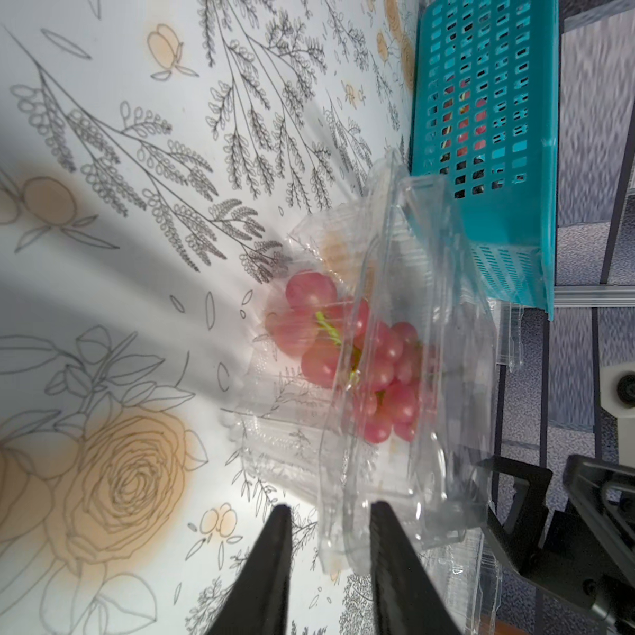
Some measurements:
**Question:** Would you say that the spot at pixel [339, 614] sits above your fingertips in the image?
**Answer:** no

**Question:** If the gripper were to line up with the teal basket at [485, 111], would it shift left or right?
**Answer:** right

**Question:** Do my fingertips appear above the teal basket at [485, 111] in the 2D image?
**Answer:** no

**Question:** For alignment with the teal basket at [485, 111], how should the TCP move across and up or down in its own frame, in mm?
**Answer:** 116 right / 95 up

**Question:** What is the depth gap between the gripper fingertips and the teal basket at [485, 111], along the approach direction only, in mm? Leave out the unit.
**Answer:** 233

